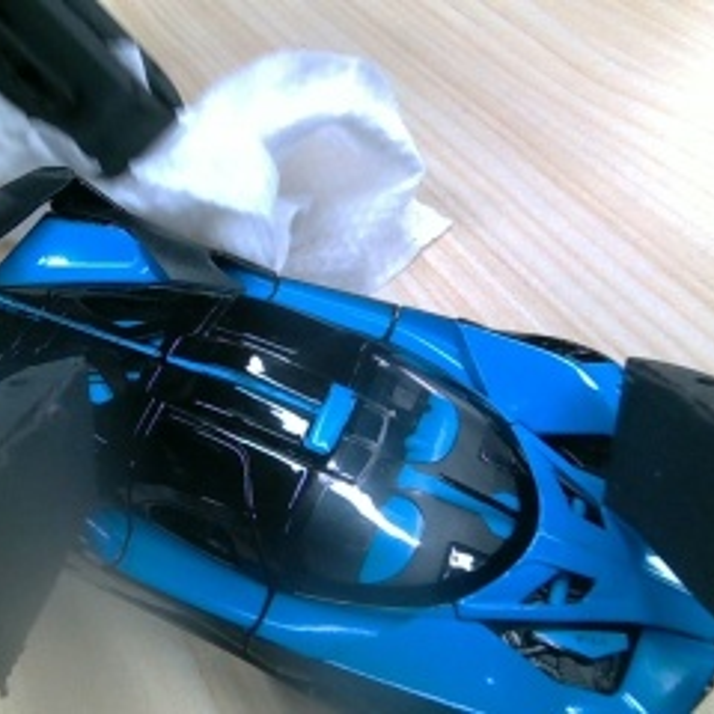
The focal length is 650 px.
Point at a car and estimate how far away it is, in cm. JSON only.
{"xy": [346, 513], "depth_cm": 9.3}
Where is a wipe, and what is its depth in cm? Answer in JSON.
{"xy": [334, 215], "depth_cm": 14.2}
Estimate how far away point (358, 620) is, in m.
0.09
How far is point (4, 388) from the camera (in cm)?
7.7
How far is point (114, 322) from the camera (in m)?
0.11
